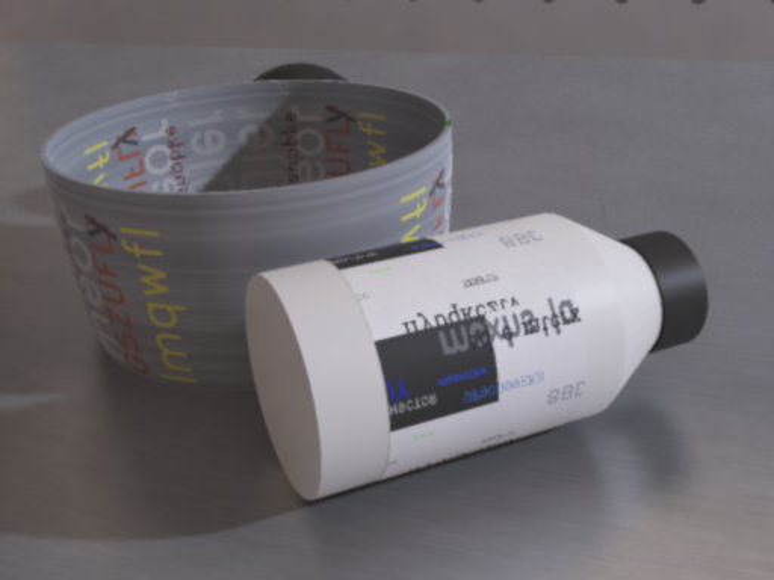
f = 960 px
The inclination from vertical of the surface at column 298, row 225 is 1 deg.
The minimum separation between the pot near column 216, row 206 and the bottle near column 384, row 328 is 0.009 m.
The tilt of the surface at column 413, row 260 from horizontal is 9 deg.
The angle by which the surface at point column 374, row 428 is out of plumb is 1 deg.
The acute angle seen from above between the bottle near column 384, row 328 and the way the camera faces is 67 deg.
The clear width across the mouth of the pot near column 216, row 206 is 0.115 m.
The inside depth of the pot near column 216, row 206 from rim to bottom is 0.051 m.
